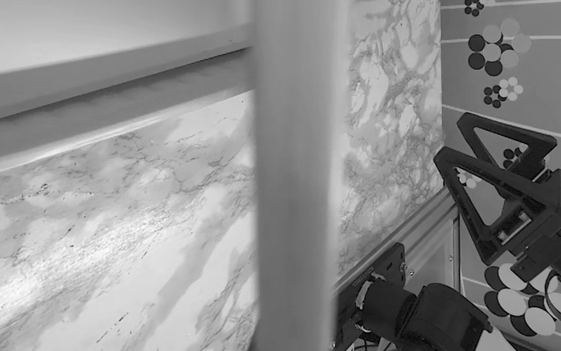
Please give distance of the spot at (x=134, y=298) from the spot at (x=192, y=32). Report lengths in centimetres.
20.6 cm
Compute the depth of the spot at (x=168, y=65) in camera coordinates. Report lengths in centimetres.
31.4 cm
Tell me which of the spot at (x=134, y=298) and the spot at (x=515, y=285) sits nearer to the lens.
the spot at (x=134, y=298)
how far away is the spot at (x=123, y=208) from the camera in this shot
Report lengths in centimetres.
34.3 cm
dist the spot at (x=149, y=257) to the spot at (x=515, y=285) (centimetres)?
70.3 cm
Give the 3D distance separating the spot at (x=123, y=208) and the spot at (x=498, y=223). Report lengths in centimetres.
27.9 cm
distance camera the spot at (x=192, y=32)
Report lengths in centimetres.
32.5 cm
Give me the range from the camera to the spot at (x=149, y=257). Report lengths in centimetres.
37.0 cm
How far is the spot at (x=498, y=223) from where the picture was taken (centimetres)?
32.1 cm
